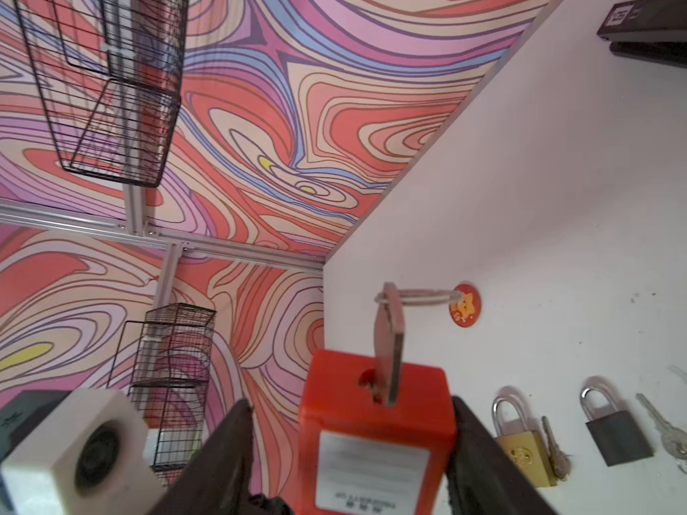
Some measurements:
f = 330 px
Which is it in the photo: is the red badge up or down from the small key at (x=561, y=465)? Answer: Up
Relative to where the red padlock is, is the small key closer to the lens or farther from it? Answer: Farther
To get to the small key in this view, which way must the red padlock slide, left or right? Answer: Right
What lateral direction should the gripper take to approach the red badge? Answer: Right
